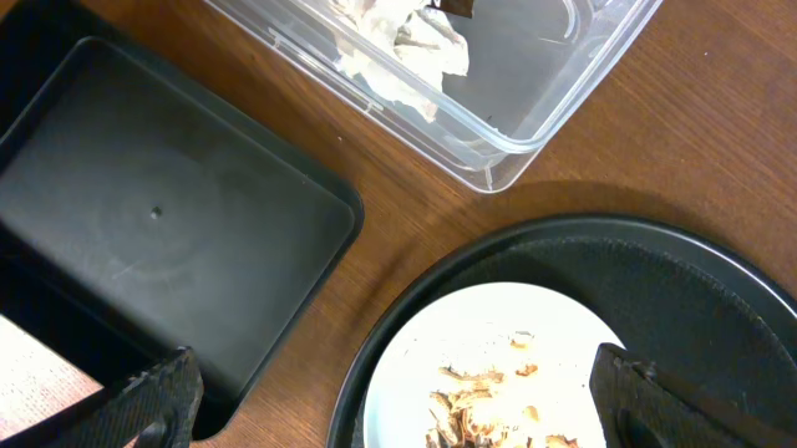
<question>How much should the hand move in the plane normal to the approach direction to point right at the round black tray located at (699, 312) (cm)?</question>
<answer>right: 21.6 cm; down: 11.1 cm</answer>
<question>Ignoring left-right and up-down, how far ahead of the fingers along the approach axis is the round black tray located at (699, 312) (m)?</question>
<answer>about 0.161 m</answer>
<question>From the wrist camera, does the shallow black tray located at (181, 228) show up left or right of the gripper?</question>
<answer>left</answer>
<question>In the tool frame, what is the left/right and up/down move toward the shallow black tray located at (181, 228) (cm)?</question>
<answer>left: 15.7 cm; down: 5.7 cm</answer>
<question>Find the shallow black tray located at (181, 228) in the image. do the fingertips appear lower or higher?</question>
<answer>lower</answer>
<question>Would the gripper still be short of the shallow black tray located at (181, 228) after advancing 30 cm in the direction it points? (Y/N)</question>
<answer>N</answer>
